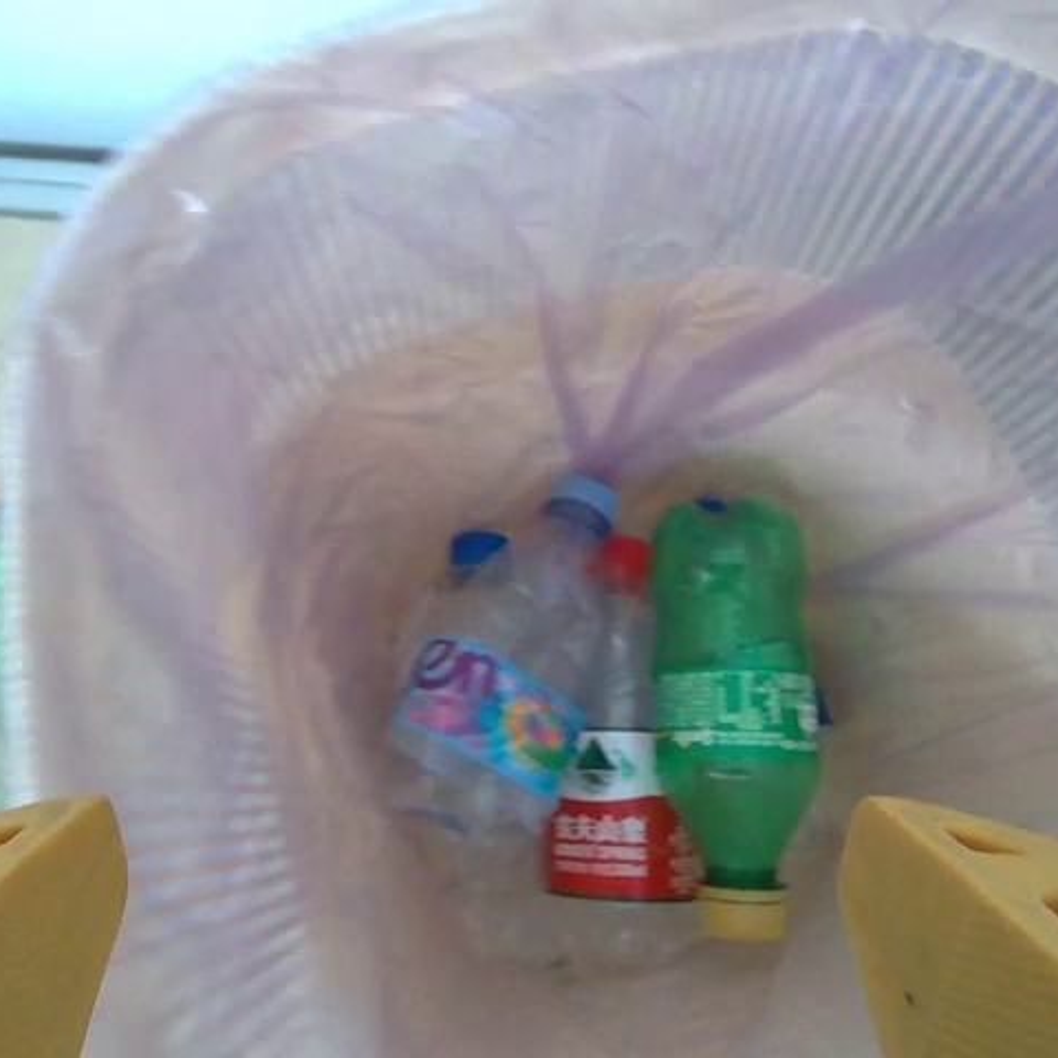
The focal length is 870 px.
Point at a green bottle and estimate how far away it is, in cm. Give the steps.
Location: (728, 686)
Endpoints: (735, 501), (735, 893)
Apparent span = 893 - 501 = 392 px
Real span ≈ 14.7 cm
Distance from the camera = focal length × real span / apparent span = 870 × 14.7 / 392 = 32.6 cm
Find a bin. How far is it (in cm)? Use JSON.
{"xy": [175, 664], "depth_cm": 17.4}
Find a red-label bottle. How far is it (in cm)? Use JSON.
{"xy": [624, 823], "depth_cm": 34.2}
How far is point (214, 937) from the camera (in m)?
0.157
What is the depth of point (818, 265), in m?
0.261
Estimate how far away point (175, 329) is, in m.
0.183
